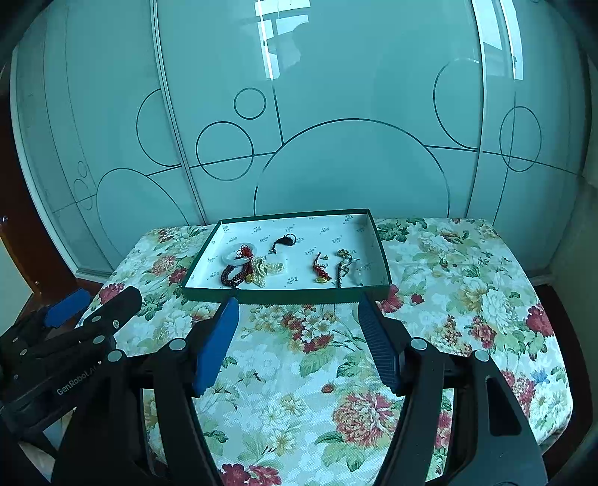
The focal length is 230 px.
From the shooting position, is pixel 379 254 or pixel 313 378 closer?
pixel 313 378

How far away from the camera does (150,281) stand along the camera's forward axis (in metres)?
0.416

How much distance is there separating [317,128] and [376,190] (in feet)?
0.627

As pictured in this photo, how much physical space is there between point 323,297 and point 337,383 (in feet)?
0.409

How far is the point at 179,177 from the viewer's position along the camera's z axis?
1.784ft

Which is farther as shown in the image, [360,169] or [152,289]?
[360,169]

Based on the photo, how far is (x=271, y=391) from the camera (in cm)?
22.9

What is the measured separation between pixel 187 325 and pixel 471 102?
70.6cm

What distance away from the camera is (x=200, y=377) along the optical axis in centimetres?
6.4

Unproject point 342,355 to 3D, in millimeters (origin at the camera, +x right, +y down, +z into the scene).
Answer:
(55, 143, 259)

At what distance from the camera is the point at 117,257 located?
2.670 feet

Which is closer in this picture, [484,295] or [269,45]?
[484,295]

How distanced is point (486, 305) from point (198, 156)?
2.200 ft

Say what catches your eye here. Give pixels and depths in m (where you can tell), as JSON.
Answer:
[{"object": "green tray", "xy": [288, 296], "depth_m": 0.322}, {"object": "dark red bead bracelet", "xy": [236, 279]}, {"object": "beaded strand", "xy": [346, 267]}, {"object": "black pendant", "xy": [286, 241], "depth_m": 0.450}, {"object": "floral tablecloth", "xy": [467, 284], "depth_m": 0.304}, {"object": "pale jade bangle", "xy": [234, 258]}]

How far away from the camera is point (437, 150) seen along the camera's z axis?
1.357 feet

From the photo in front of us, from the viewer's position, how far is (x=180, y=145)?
480 mm

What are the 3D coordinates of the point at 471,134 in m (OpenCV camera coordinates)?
(0.391, -0.241, 0.371)

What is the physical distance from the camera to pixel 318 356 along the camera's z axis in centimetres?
26.4
